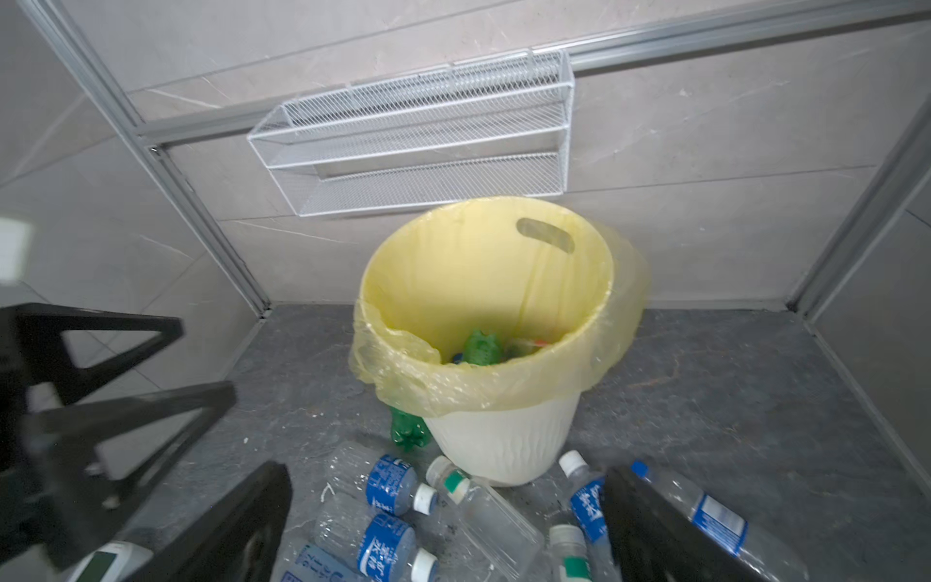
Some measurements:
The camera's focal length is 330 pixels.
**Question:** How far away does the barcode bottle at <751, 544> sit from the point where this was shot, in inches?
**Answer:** About 13.2 in from the camera.

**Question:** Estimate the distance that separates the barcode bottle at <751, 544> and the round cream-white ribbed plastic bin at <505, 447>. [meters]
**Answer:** 0.264 m

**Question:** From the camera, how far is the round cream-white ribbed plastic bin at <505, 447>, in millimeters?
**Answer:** About 363 mm from the camera.

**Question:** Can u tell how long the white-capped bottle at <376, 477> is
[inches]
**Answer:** I'd say 6.5 in.

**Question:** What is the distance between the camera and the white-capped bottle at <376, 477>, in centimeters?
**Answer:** Estimated at 44.4 cm.

